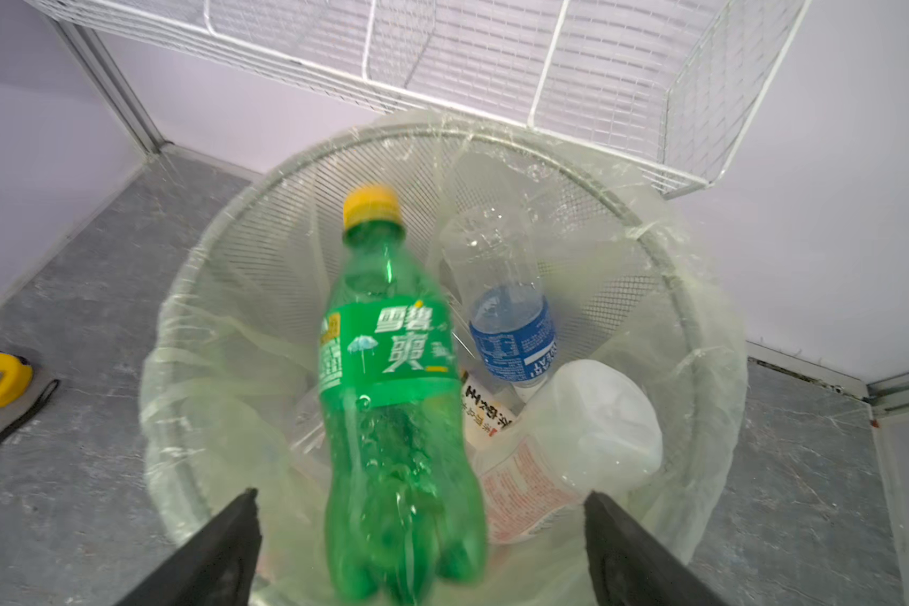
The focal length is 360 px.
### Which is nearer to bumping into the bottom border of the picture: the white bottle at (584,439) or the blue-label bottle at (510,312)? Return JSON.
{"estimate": "the white bottle"}

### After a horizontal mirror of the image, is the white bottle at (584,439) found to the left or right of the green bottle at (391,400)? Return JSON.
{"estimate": "left"}

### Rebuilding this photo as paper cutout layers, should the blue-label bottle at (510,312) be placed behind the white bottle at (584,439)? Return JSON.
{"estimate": "yes"}

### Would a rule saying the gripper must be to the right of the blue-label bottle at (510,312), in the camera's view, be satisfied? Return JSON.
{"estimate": "no"}

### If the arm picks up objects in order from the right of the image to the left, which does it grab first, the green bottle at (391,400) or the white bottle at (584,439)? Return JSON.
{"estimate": "the white bottle"}

